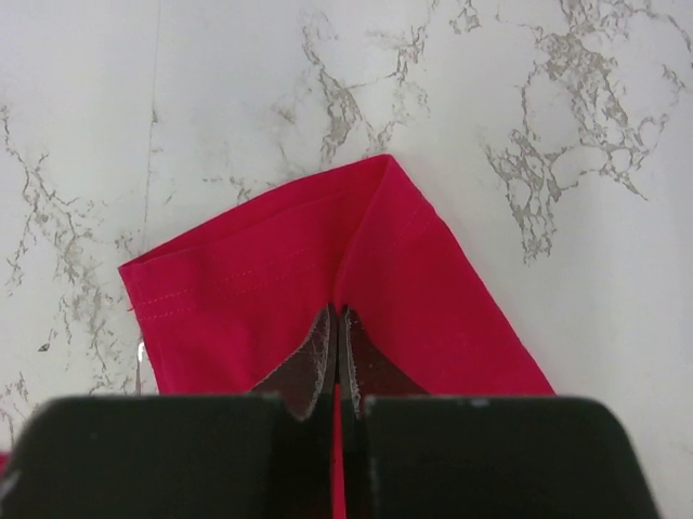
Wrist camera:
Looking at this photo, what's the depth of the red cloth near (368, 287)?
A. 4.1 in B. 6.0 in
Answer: B.
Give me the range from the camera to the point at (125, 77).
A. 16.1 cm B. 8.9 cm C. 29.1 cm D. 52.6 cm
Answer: A.
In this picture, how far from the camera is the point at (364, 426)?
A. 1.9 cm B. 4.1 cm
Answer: B.
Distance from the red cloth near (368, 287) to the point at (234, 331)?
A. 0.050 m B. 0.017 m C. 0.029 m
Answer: A.
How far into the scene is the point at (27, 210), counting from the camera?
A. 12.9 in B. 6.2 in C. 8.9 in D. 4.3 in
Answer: B.
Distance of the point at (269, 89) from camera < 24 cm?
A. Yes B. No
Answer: A.
